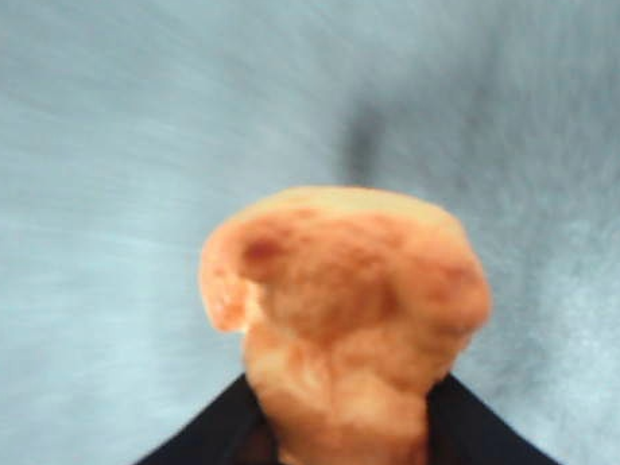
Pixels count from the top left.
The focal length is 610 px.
Find the real distance, not the image one, between the golden-orange bread at (343,314) and pixel (185,355).
Options: 11.4 cm | 6.4 cm | 3.6 cm | 20.4 cm
11.4 cm
Could you estimate how far the golden-orange bread at (343,314) is from the camera?
Options: 8.8 cm | 5.3 cm
8.8 cm
How far back is pixel (45,290) relative to pixel (588,162), as seen by the camera?
Options: 5.2 cm | 18.9 cm | 2.7 cm | 9.9 cm
5.2 cm
Tell me the distance between pixel (255,270) and pixel (45,290).
Options: 23.8 cm | 13.1 cm
13.1 cm
distance from camera to pixel (398,26)?
Options: 3.3 cm | 15.0 cm | 7.1 cm
15.0 cm
What depth would a depth sensor at the camera report for pixel (255,270)?
Options: 18.4 cm | 36.9 cm | 9.1 cm
9.1 cm
What is the depth value of pixel (155,309)?
Options: 26.5 cm | 18.9 cm
18.9 cm
